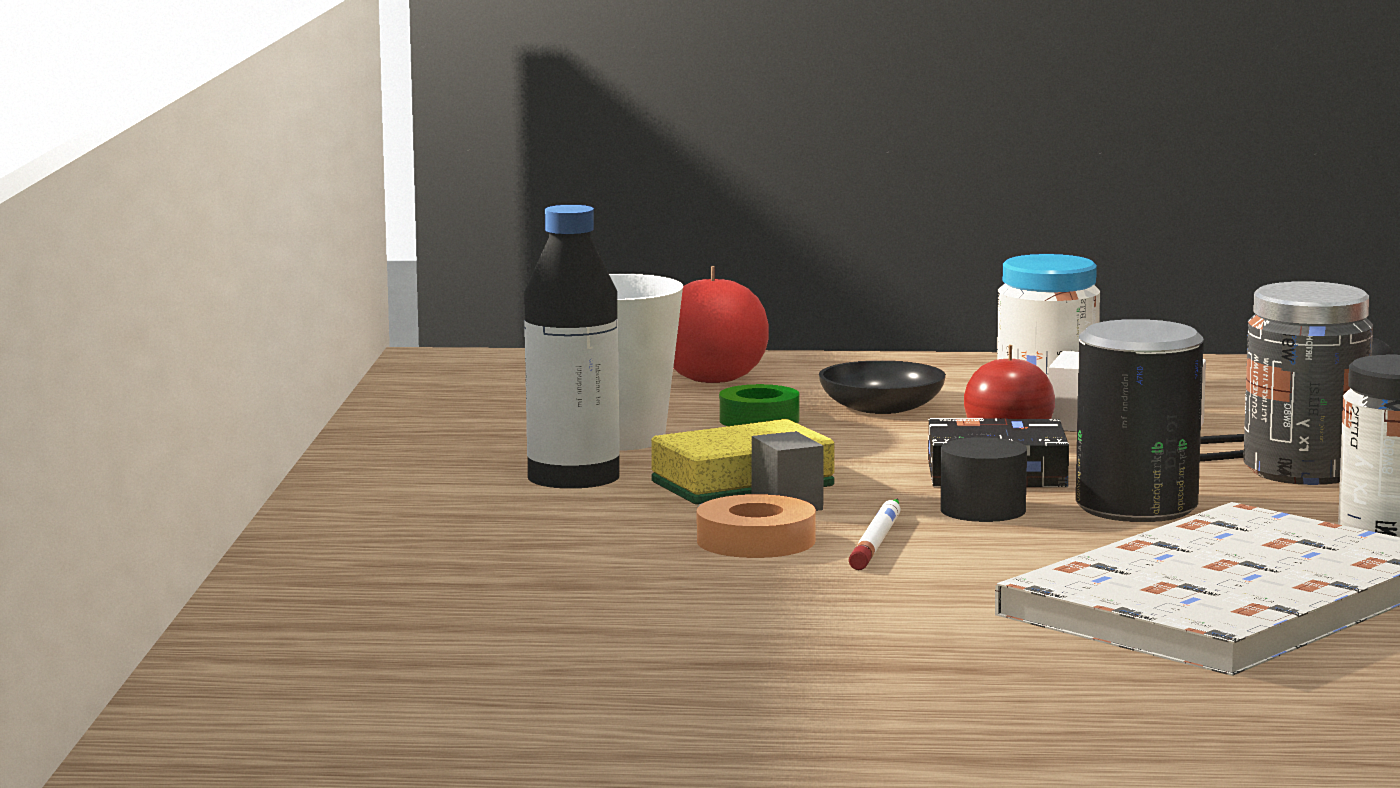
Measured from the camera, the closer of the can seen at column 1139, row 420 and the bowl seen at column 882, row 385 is the can.
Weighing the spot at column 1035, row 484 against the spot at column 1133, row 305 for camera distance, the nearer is the spot at column 1035, row 484.
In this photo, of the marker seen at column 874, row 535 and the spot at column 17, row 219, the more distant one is the marker seen at column 874, row 535.
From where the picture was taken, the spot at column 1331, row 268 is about 2.55 m away.
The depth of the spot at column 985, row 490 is 1.86 m.
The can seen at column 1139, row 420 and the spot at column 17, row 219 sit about 0.73 m from each other.
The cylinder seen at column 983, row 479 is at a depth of 1.85 m.
